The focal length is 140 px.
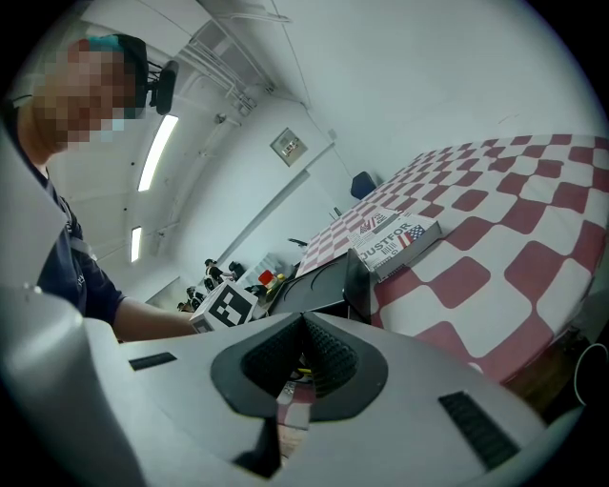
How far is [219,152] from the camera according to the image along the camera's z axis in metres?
2.399

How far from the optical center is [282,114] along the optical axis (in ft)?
6.572

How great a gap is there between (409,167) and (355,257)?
0.800m

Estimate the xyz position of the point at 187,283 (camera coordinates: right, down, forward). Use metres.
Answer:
(-4.008, 1.381, 4.039)

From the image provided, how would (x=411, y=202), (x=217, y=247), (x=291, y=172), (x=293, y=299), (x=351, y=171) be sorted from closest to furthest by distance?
(x=293, y=299)
(x=411, y=202)
(x=351, y=171)
(x=291, y=172)
(x=217, y=247)

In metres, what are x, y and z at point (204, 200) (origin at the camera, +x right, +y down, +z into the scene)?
(-2.304, -0.985, 2.851)

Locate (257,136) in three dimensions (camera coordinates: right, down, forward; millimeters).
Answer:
(-859, -1963, 2215)

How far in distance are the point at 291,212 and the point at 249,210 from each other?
2.895 ft

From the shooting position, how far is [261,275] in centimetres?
181.1

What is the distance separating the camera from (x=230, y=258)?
3.470 meters

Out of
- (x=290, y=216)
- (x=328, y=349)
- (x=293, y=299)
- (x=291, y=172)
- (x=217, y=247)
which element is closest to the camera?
(x=328, y=349)

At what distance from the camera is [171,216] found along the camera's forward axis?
2.741m

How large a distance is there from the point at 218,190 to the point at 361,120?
9.555 feet

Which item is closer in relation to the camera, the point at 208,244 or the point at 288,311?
the point at 288,311

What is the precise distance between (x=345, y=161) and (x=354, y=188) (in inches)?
21.93

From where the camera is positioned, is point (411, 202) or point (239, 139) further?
point (239, 139)

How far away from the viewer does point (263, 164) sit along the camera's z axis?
7.912ft

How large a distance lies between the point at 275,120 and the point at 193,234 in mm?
3348

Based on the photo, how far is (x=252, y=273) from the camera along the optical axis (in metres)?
2.420

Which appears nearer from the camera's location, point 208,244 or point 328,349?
point 328,349

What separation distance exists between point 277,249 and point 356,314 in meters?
3.010

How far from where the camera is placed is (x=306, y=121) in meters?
2.003

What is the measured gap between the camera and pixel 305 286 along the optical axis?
350mm
